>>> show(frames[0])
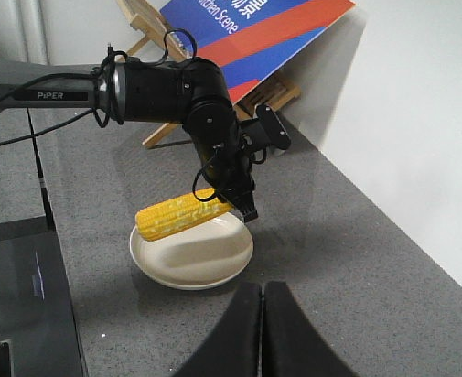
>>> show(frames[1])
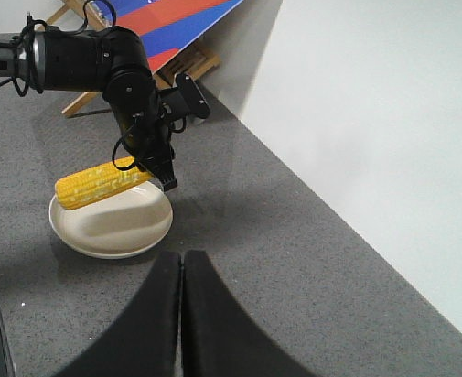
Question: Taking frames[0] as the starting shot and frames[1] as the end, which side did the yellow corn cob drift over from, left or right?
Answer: right

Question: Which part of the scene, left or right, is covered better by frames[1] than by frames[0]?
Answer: right

